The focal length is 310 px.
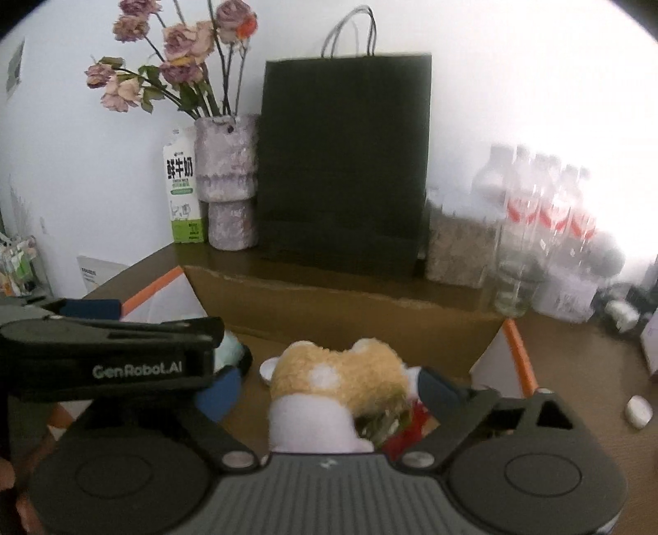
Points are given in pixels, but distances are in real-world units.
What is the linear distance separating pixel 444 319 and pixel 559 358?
192 mm

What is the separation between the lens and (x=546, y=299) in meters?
0.367

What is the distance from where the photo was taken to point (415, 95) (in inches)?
12.43

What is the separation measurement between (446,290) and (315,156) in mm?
269

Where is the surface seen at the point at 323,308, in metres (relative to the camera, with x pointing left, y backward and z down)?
(0.006, -0.280, 0.011)

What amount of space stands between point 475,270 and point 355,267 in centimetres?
18.2

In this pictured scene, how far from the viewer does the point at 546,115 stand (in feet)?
1.114

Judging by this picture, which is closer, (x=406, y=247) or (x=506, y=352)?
(x=506, y=352)

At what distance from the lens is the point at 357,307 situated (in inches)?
10.62

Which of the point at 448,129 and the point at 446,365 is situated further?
the point at 448,129

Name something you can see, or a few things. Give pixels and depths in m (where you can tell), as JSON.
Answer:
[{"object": "yellow-and-white plush toy", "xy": [333, 390], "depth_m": 0.192}, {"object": "white bottle cap", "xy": [267, 369]}]

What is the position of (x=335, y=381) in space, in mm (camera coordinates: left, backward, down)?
(-3, -196, 55)

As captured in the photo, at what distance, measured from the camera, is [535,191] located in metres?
0.385

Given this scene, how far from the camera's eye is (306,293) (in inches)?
10.92

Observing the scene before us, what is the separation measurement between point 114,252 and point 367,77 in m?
0.923

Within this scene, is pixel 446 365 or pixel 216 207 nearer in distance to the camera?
pixel 446 365

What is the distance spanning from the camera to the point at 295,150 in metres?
0.408

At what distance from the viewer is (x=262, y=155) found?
1.398 ft
